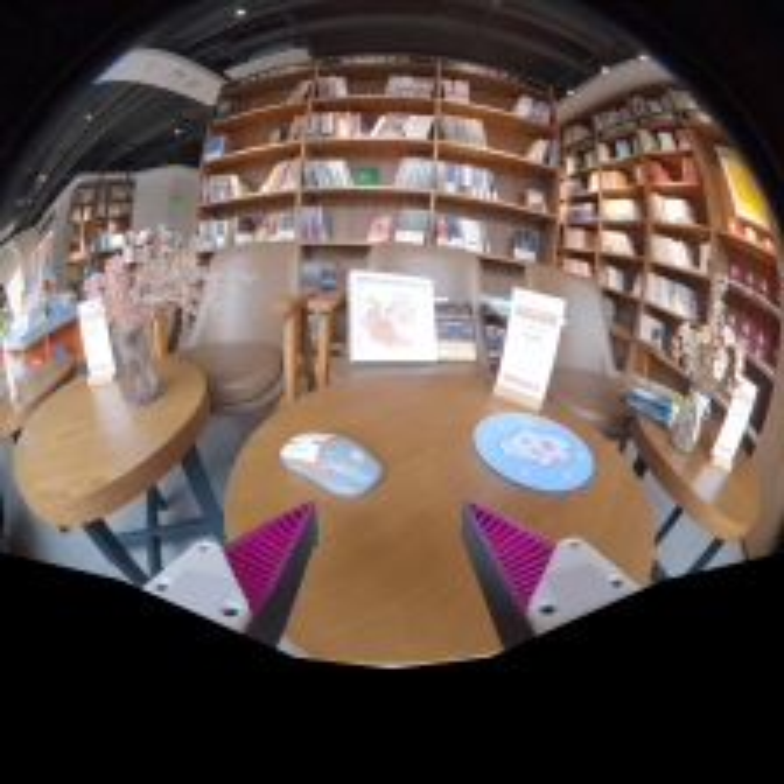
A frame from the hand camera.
Prompt: Before I pick it up, is the small grey rounded mouse wider than 3.4 cm?
Response: yes

Prompt: At what distance from the camera does the small grey rounded mouse appear? A rough figure will do. Reply in plain English.
Response: It's roughly 34 cm from the lens.

